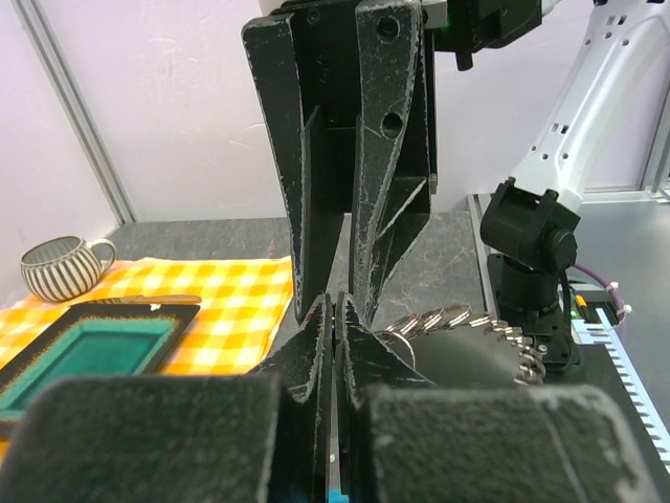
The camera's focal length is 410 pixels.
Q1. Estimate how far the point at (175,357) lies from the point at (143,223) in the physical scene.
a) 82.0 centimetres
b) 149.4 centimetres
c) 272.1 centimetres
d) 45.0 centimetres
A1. d)

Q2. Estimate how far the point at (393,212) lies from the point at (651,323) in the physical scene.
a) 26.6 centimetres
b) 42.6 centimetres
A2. b)

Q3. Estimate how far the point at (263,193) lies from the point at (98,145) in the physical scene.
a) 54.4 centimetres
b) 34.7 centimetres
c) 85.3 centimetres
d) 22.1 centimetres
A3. b)

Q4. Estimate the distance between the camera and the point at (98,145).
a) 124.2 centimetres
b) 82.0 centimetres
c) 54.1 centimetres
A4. b)

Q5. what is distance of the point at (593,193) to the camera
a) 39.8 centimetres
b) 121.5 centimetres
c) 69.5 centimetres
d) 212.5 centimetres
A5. c)

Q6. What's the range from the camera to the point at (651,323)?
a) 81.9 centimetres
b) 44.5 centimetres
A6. b)

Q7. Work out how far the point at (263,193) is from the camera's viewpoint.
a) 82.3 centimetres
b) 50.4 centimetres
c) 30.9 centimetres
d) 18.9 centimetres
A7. a)

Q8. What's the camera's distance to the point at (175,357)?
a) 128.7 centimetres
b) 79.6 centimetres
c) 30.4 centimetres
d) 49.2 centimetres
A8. d)

